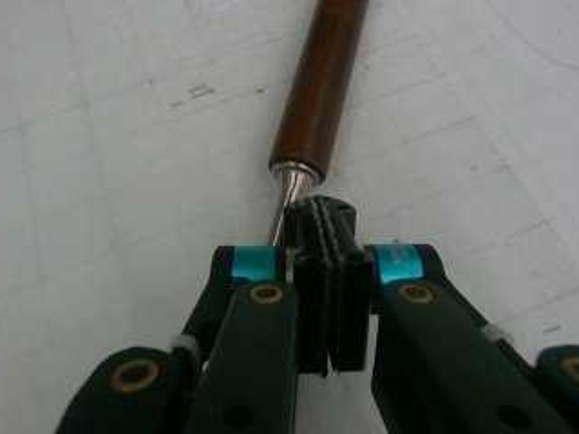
A string stretched from point 427,257 to point 94,328 would measure 89 millimeters.
In the depth comparison of point 225,53 and point 94,328, the closer one is point 94,328.
A string stretched from point 257,26 to point 225,53 would measure 17 millimeters.
As the crow flies, point 82,150 to point 176,165 is 34 millimeters.
Ranking point 82,150 and point 427,257 by depth, the farther comes out as point 82,150.
